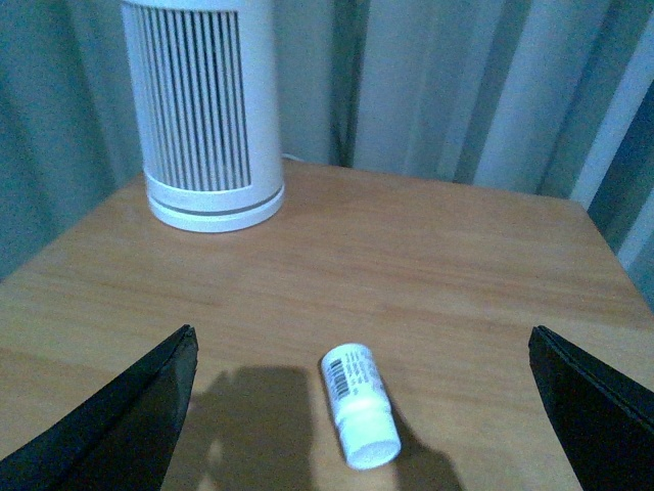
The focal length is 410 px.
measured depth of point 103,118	61.2 cm
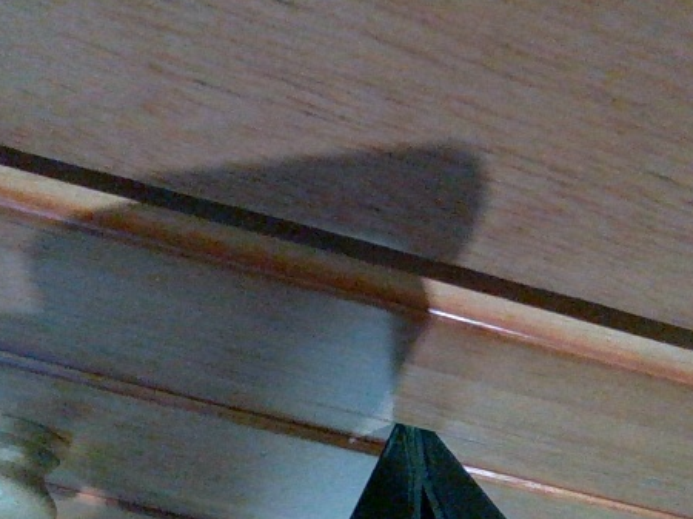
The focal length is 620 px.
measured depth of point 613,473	9.8 cm
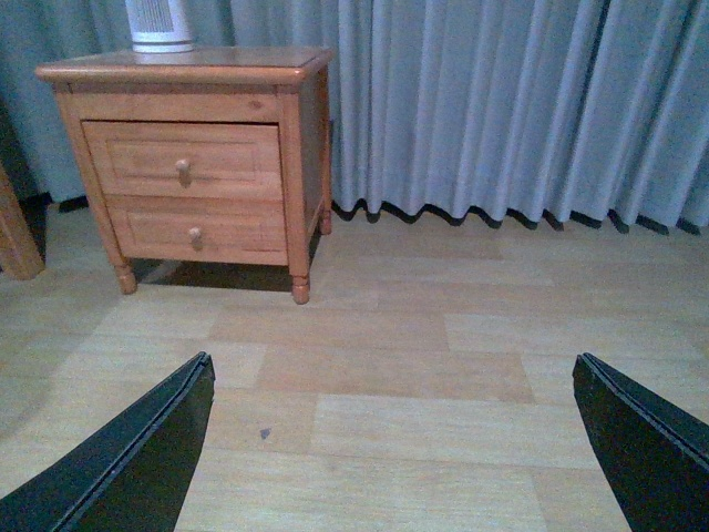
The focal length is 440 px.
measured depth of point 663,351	88.3 cm
